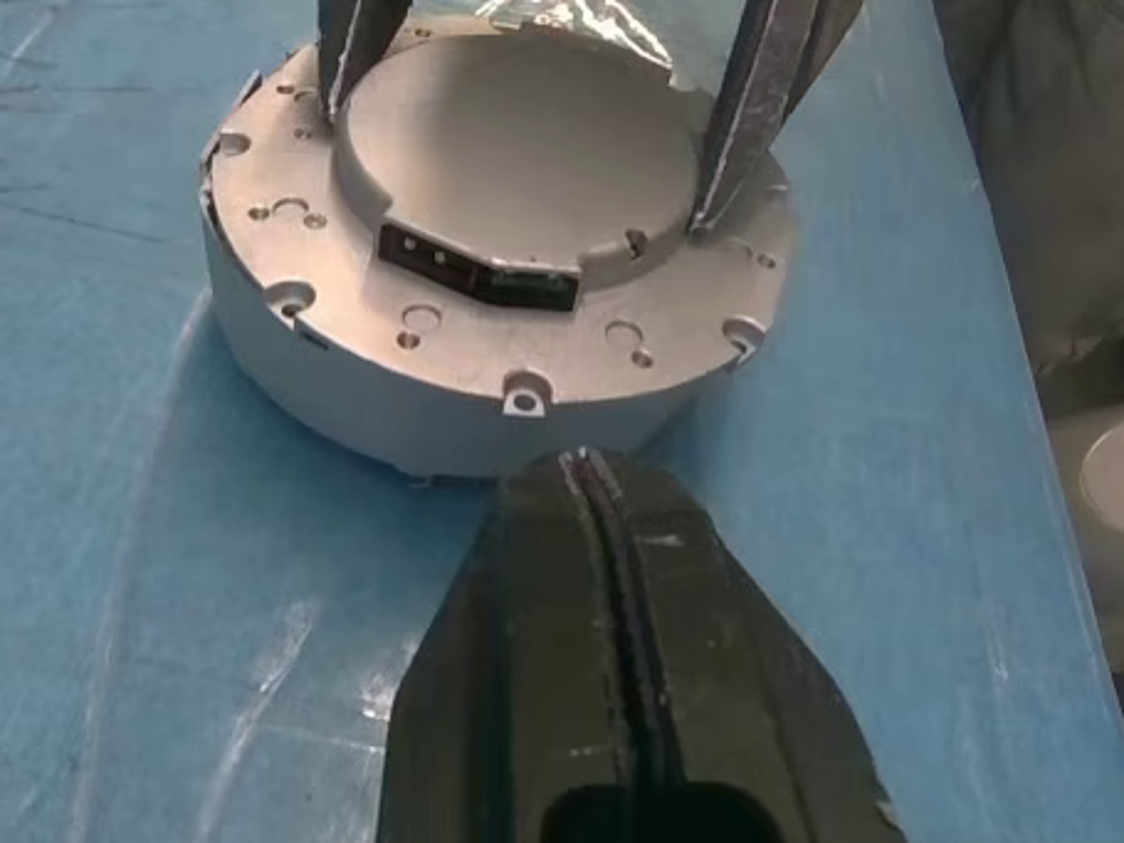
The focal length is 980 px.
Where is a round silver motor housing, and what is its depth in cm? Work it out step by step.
Location: (460, 278)
Endpoints: (208, 247), (789, 247)
Apparent span = 789 - 208 = 581 px
True span: about 8.9 cm
Depth = focal length * true span / apparent span = 980 * 8.9 / 581 = 15.0 cm
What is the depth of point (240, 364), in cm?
15.6
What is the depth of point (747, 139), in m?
0.14
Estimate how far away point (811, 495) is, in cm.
16.8
